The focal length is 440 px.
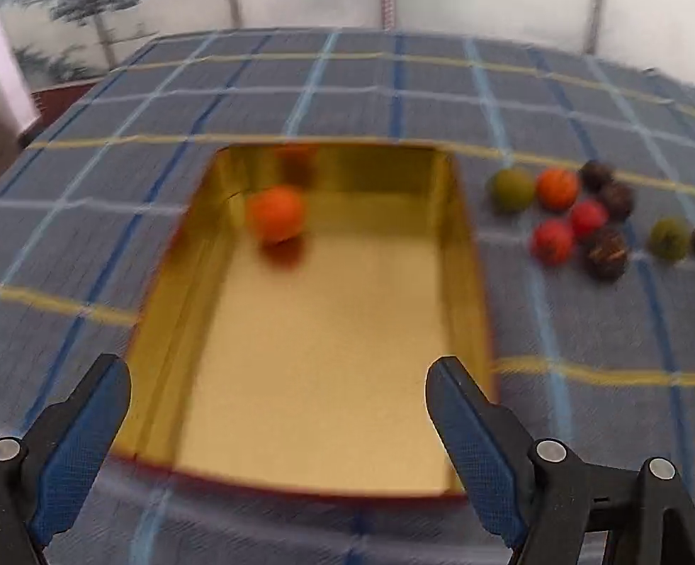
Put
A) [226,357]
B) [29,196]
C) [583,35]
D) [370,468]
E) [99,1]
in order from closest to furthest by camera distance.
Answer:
[370,468] → [226,357] → [29,196] → [583,35] → [99,1]

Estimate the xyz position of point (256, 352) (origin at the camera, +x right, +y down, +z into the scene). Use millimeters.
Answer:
(-55, 44, 263)

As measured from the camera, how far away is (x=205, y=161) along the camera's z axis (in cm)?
39.7

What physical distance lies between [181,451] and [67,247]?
229 mm

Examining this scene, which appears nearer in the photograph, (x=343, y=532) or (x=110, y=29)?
(x=343, y=532)

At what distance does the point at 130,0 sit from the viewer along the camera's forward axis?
1002 mm

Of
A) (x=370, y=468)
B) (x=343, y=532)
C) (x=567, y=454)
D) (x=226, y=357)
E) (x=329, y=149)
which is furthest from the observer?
(x=329, y=149)

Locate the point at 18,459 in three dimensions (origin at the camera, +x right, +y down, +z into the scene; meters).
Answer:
(-0.059, 0.035, 0.059)

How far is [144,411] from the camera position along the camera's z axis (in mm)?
193

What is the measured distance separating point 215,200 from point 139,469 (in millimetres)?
190

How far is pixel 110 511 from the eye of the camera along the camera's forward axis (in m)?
0.19

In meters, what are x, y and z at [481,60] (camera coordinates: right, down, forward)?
(0.194, -0.293, 0.521)

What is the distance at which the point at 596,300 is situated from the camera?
0.896 ft

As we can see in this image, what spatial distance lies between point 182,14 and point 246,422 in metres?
1.26

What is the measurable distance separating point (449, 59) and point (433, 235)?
13.42 inches

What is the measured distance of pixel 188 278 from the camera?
0.25m

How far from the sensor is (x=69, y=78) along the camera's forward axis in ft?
4.04

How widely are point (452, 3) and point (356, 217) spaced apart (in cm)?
76.7

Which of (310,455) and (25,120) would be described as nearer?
(310,455)

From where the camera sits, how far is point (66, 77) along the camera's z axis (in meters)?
1.23

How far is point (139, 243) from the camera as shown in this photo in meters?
0.33

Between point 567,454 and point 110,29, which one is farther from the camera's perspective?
point 110,29

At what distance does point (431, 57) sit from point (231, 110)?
0.927ft
